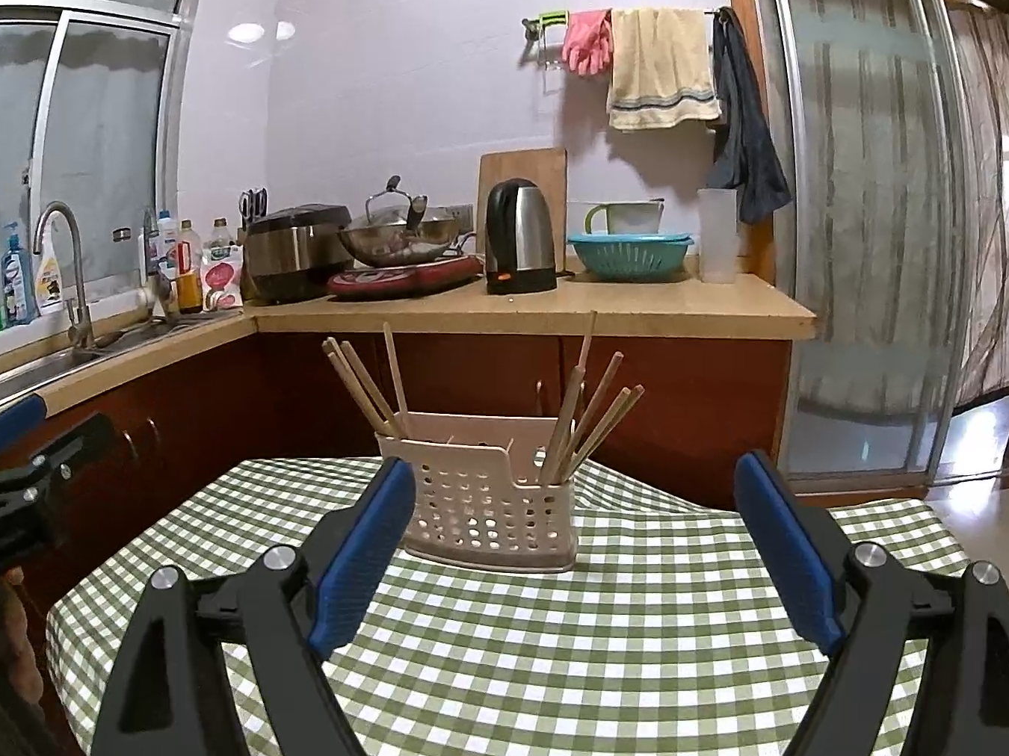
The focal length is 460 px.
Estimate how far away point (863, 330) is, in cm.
138.3
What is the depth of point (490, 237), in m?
0.878
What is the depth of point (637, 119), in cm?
107.0
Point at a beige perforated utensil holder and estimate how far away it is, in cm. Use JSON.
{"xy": [484, 512], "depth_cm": 39.6}
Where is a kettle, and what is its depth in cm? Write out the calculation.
Location: (522, 263)
Opposite edges: (486, 237), (552, 233)
Size in pixels = sqrt((552 - 486)**2 + (237 - 233)**2) = 66 px
Real size ~ 13.5 cm
Distance from the camera = focal length * real size / size in pixels = 460 * 13.5 / 66 = 94.1 cm
